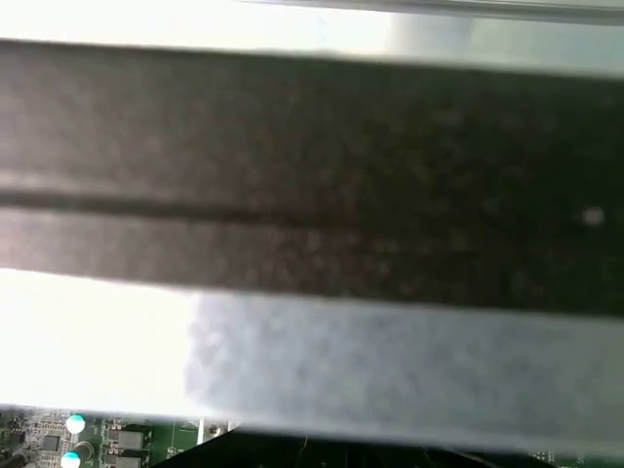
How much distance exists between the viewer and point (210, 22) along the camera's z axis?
205mm

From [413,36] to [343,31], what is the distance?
0.037m

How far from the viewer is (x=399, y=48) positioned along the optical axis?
0.202m

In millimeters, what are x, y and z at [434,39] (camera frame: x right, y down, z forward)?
(65, -106, 201)

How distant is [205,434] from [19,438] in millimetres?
80

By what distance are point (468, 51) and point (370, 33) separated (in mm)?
52

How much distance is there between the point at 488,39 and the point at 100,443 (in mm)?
268

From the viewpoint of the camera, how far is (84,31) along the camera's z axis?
207 millimetres

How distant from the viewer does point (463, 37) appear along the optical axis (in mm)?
200

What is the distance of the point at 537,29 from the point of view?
0.652 feet

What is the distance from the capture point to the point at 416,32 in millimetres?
201

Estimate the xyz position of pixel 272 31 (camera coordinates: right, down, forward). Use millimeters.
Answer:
(-20, -112, 204)

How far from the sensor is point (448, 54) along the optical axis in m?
0.201

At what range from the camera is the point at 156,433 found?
16.3 cm

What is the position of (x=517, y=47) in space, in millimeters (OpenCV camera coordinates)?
(108, -101, 200)

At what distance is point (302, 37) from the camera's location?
204 mm
